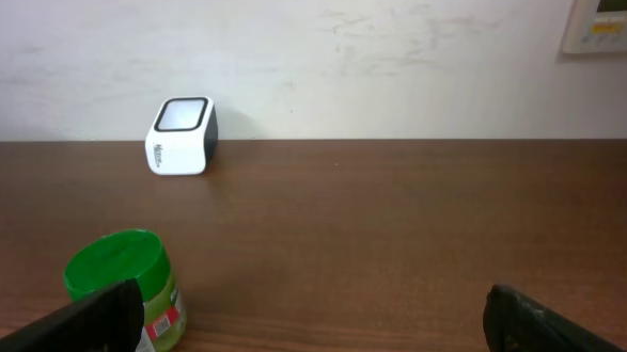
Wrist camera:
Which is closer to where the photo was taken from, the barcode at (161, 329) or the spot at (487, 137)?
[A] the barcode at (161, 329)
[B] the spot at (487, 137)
A
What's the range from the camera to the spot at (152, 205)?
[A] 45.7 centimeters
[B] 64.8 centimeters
A
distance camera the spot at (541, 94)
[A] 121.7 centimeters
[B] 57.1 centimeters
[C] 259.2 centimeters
B
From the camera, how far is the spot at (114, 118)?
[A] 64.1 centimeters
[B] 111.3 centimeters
A
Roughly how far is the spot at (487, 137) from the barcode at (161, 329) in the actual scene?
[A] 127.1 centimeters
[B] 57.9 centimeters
B
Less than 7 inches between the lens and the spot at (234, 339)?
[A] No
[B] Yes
A
